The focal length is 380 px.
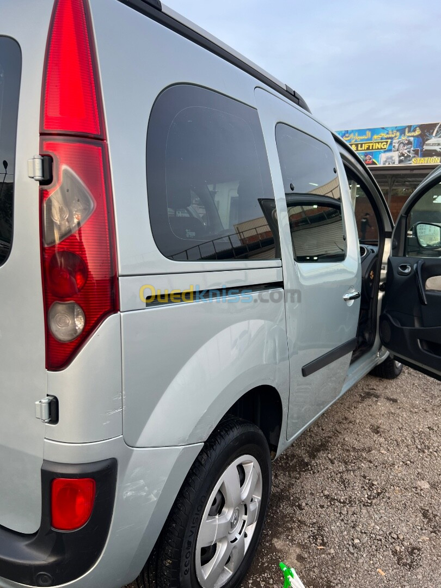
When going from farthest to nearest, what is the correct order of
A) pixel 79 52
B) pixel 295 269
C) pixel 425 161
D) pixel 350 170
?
pixel 425 161, pixel 350 170, pixel 295 269, pixel 79 52

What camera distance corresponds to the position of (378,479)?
2.45 metres

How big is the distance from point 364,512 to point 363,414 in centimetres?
121

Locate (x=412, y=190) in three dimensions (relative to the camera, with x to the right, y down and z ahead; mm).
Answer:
(5633, -3044, 11297)

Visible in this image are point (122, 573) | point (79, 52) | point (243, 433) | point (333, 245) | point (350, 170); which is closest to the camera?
point (79, 52)

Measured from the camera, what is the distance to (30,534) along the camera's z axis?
3.66 ft

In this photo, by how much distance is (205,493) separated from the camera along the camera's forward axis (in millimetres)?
1364

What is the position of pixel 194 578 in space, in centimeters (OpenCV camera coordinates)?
(-9, 104, 141)

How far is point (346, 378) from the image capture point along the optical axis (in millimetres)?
2695

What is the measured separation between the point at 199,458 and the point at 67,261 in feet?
2.75

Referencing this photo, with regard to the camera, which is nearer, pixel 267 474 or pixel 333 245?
pixel 267 474

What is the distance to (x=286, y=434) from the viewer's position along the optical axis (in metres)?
1.94

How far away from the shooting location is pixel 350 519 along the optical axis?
2.12 metres

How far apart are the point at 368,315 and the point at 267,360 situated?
6.93 ft

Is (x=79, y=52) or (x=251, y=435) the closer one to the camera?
(x=79, y=52)

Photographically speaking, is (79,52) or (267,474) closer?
(79,52)

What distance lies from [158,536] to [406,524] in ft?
5.11

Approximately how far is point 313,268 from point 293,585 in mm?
1370

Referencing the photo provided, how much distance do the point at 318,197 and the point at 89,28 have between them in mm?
1498

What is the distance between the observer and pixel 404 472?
99.8 inches

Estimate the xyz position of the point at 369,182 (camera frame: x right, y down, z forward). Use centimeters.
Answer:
(123, -92, 317)

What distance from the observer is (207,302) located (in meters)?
1.32

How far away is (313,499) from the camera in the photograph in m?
2.26
